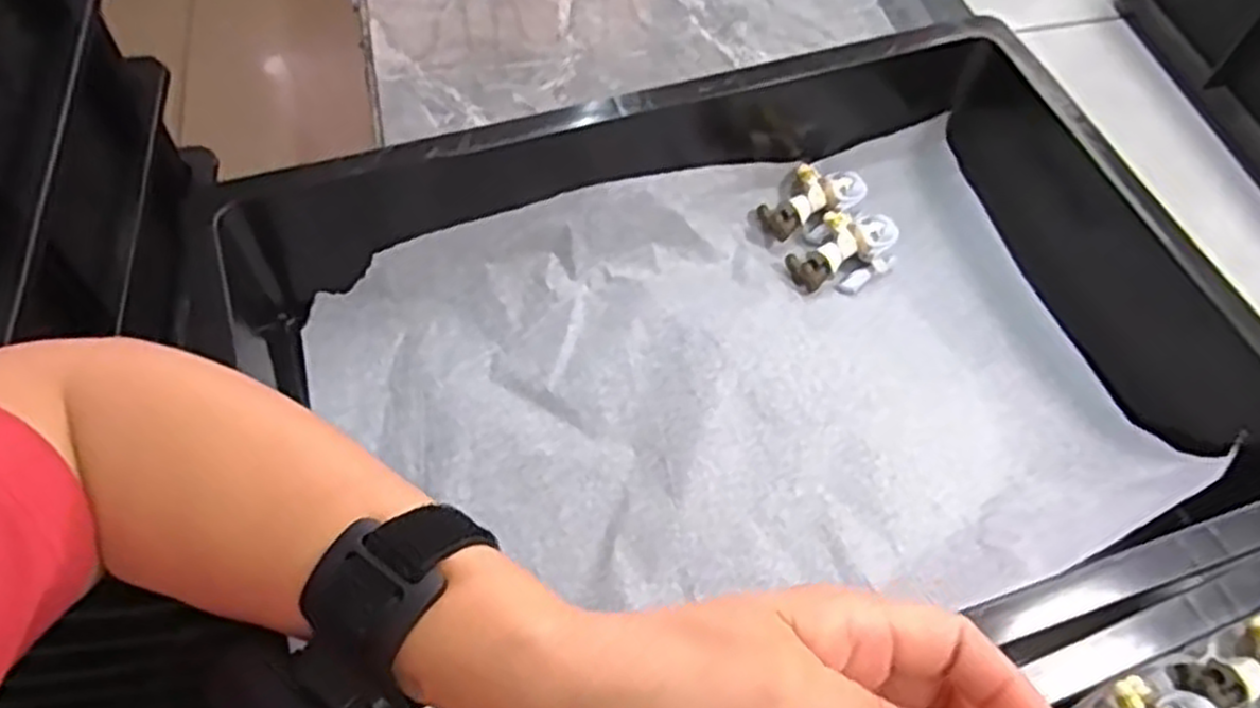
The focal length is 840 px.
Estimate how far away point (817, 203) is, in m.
0.49
